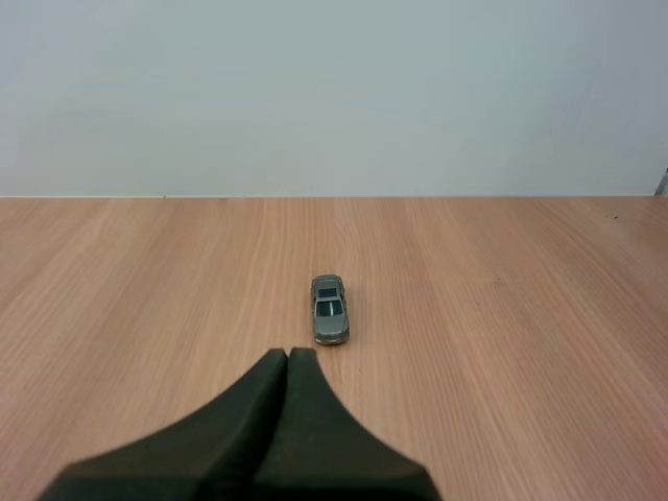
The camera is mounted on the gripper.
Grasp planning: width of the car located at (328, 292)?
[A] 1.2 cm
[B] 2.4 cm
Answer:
[B]
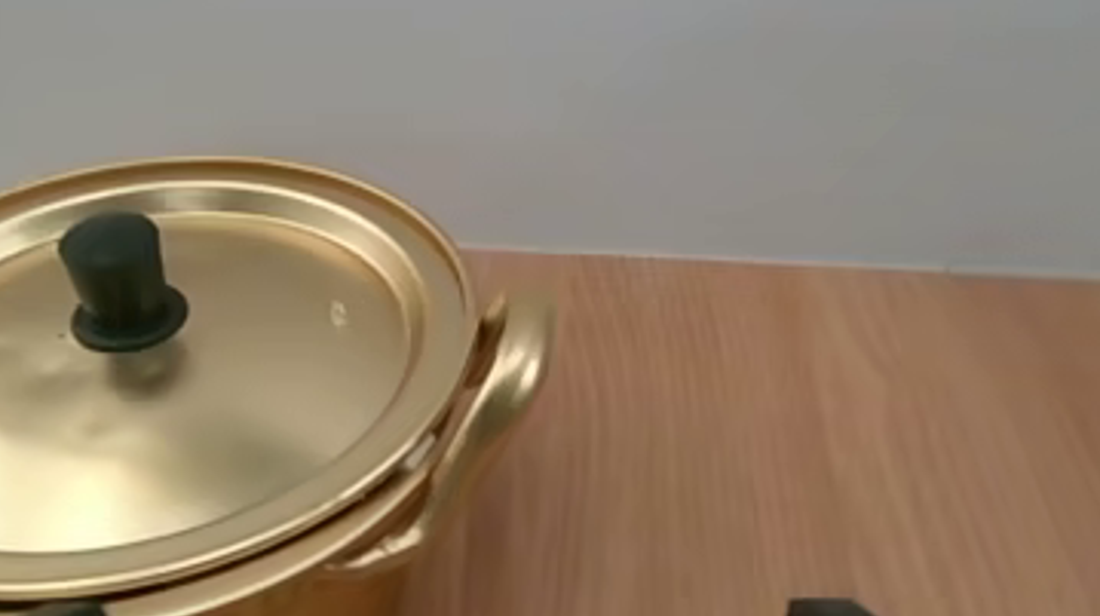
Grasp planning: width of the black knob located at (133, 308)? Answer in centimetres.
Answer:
2.0 cm
